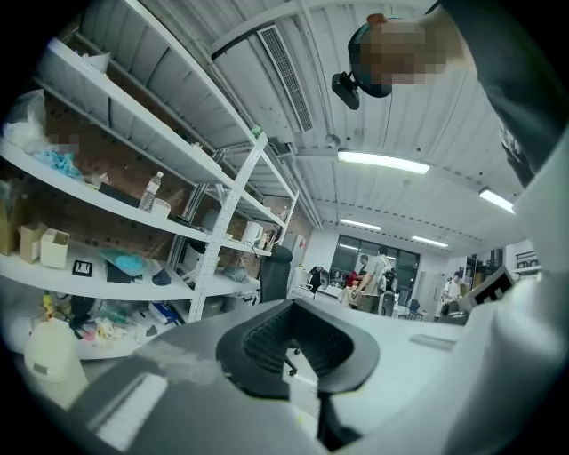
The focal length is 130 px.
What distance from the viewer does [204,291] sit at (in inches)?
32.63

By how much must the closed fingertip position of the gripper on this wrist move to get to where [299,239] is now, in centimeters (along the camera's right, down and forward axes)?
(20.1, 11.7, 247.0)

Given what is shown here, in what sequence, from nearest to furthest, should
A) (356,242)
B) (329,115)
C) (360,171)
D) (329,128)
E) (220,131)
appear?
(220,131)
(329,115)
(329,128)
(360,171)
(356,242)

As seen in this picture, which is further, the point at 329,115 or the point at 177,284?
the point at 329,115

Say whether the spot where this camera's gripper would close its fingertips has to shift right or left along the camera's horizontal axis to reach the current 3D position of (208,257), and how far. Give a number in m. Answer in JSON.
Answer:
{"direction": "left", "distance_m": 0.557}

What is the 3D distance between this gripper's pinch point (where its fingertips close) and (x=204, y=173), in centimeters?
103.2

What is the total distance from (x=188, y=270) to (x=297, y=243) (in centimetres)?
183.5

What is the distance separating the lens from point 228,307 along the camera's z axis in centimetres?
125.8

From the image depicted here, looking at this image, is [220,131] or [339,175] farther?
[339,175]

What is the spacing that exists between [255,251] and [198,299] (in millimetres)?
667

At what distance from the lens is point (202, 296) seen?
0.82 metres

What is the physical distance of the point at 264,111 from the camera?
1270mm

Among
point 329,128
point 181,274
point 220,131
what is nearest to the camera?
point 220,131

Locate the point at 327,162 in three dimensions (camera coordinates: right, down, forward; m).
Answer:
(0.714, -1.252, 2.231)

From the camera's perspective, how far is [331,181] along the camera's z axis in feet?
9.05

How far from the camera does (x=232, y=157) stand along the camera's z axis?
1.28 m

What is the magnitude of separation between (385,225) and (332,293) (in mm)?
2989

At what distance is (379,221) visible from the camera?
361.8 centimetres

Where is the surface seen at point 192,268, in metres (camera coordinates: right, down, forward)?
(-0.904, 0.360, 1.081)

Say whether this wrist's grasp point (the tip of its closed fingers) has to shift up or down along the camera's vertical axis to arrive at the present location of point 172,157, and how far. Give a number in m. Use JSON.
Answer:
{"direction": "up", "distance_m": 0.557}

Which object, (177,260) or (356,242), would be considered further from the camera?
(356,242)

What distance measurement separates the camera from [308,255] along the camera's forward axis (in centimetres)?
506.4

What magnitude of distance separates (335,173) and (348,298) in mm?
2396

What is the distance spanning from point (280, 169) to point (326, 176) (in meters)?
1.01

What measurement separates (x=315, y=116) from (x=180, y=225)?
196.9cm

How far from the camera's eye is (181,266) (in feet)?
3.63

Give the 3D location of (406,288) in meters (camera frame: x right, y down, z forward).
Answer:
(4.349, 2.124, 3.744)
